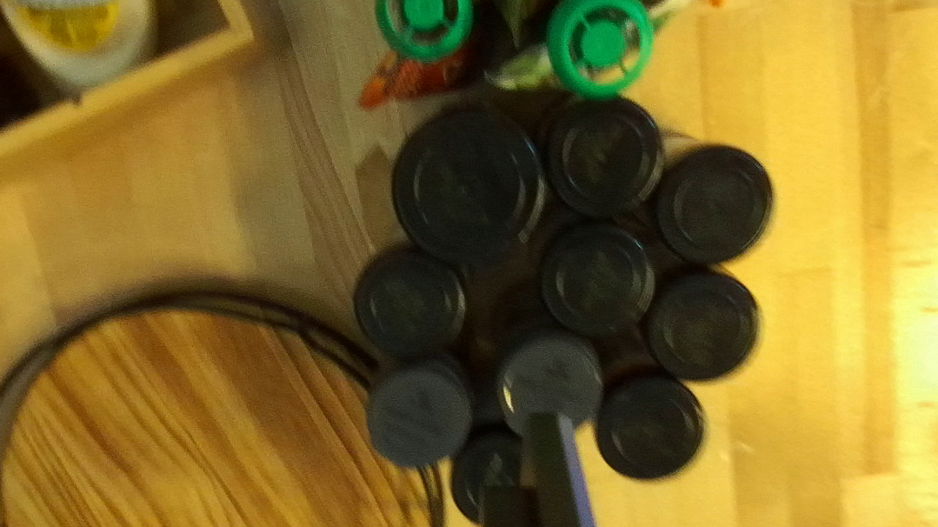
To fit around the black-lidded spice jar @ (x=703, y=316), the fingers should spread 4.2 centimeters.
